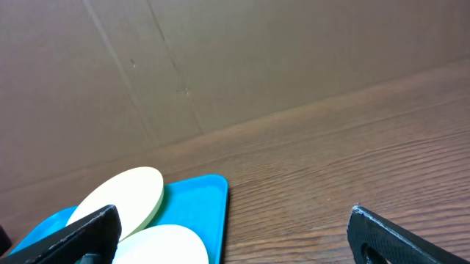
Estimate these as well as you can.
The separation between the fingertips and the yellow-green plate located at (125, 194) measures 0.443m.
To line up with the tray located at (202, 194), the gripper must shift left.
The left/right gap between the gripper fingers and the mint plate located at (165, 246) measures 0.095m to the left.
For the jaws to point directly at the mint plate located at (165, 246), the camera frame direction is down.
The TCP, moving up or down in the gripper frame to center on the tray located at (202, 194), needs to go 0.201m down.
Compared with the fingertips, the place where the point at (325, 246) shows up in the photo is lower.
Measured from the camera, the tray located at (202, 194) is 0.414m away.
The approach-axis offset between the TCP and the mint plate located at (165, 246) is 0.161m.
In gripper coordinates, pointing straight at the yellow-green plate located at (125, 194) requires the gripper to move down.
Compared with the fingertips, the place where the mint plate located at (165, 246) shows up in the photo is lower.
